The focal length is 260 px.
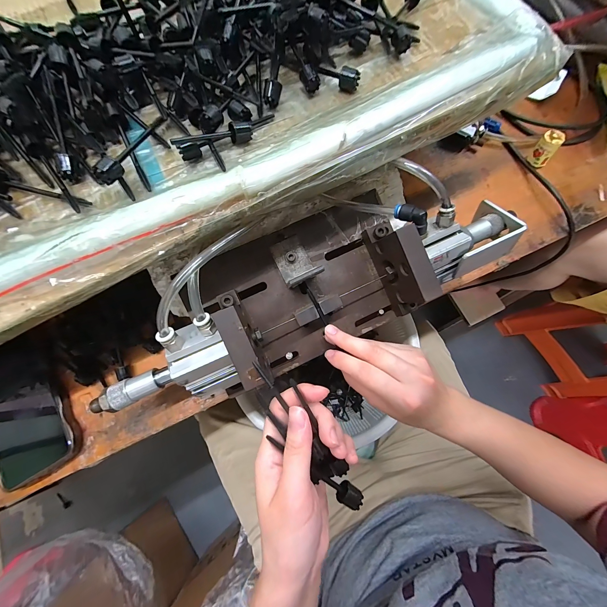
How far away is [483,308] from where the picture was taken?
87.0 cm

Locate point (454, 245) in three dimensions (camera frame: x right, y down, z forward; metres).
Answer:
(0.141, -0.055, 0.241)

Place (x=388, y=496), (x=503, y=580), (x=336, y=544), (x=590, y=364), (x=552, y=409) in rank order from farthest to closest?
(x=590, y=364) → (x=552, y=409) → (x=388, y=496) → (x=336, y=544) → (x=503, y=580)

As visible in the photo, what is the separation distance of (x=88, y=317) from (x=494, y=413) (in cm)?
46.6

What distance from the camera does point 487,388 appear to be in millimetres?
1050

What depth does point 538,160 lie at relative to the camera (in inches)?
14.62

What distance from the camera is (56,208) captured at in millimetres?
206

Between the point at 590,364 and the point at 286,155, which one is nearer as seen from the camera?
the point at 286,155

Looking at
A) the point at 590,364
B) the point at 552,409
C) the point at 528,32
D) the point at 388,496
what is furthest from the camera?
the point at 590,364

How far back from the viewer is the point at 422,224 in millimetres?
236

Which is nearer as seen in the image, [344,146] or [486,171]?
[344,146]

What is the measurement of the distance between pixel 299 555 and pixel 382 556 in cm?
17.6

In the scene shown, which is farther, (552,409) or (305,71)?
(552,409)

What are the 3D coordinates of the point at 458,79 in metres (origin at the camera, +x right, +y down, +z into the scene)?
(0.133, -0.192, 0.221)

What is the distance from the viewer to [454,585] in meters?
0.20

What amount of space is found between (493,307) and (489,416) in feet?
2.53

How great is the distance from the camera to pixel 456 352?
3.559ft

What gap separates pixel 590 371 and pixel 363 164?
1.48 meters

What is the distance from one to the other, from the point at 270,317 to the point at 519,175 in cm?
41.4

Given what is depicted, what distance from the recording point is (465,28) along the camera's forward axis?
25.4 centimetres

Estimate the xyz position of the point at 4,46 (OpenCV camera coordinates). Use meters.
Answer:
(-0.222, -0.190, 0.191)

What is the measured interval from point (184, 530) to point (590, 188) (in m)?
1.30

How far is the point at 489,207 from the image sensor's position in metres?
0.28
